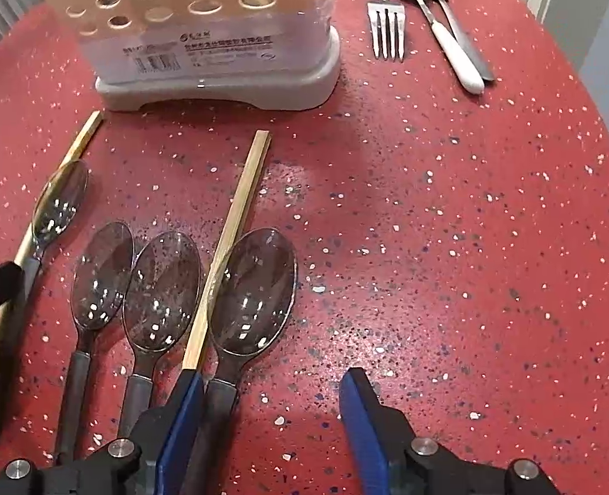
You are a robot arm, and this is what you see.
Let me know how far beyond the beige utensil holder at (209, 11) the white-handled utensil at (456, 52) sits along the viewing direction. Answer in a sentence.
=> The depth of the white-handled utensil at (456, 52) exceeds that of the beige utensil holder at (209, 11) by 2.6 inches.
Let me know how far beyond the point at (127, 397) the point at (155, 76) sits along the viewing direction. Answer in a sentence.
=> The depth of the point at (155, 76) exceeds that of the point at (127, 397) by 2.3 inches.
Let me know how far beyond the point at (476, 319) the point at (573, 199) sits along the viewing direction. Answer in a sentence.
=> The depth of the point at (573, 199) exceeds that of the point at (476, 319) by 1.0 inches.
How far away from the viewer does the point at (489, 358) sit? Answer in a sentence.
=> Measured from the camera, the point at (489, 358) is 5.0 inches away.
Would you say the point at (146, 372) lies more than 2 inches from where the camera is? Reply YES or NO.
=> YES
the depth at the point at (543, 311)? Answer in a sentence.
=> In camera coordinates, the point at (543, 311) has a depth of 5.3 inches.
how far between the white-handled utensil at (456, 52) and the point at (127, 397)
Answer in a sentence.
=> Measured point to point, the white-handled utensil at (456, 52) and the point at (127, 397) are 10.7 inches apart.
